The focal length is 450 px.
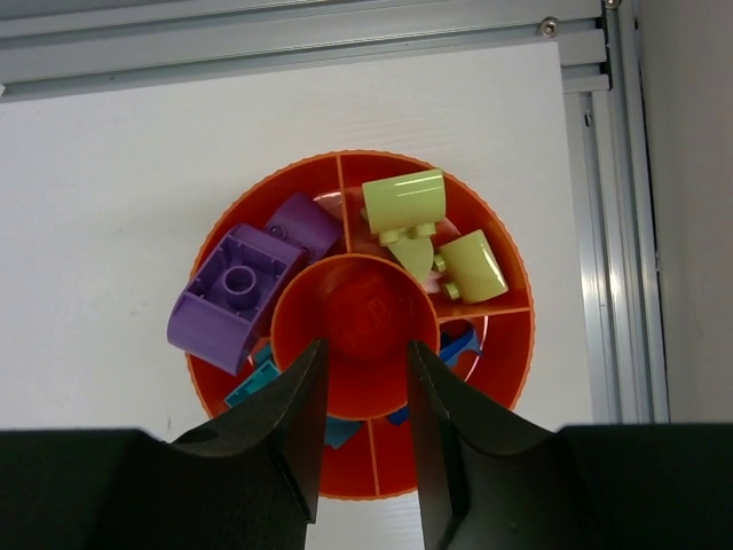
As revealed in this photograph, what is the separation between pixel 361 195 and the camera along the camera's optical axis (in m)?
0.206

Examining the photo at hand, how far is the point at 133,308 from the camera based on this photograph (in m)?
0.283

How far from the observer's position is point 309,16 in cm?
28.9

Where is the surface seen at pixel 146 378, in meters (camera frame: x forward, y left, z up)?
(0.285, 0.146, -0.063)

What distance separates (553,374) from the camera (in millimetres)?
284

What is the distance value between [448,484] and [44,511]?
0.048 m

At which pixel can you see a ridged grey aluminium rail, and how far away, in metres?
[286,46], 0.289 metres

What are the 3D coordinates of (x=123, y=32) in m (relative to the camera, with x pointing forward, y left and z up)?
(0.289, 0.163, 0.161)

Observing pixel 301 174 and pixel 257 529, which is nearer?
pixel 257 529

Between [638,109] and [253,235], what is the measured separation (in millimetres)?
271

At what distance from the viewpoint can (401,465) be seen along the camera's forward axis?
203 millimetres

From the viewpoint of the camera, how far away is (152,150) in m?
0.279

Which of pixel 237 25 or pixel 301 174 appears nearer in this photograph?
pixel 301 174

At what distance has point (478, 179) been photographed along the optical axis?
279mm

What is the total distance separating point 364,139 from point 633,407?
0.254 m

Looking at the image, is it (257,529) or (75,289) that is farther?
(75,289)

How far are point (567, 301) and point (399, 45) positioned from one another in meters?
0.198

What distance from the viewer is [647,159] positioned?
0.309 meters

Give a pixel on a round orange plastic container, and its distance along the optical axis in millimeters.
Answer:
[504, 344], 219 millimeters
